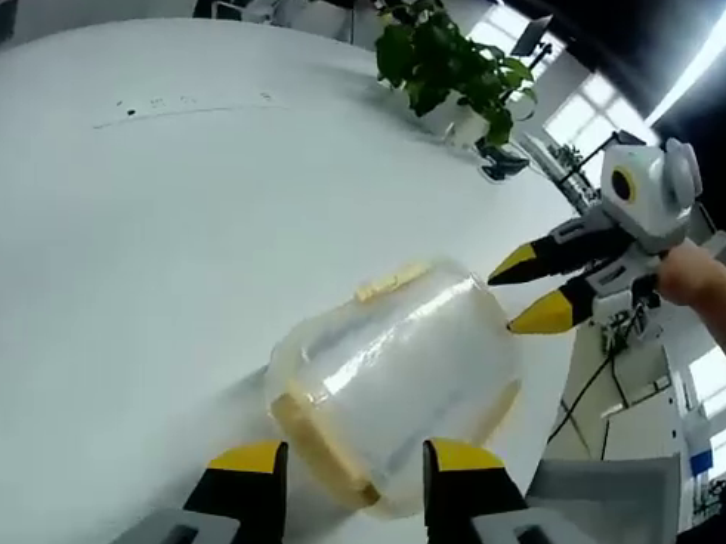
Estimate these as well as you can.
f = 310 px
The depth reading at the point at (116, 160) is 8.5 in.
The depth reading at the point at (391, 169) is 17.3 in.
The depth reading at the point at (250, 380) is 7.1 in.
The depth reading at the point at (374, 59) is 38.8 in.
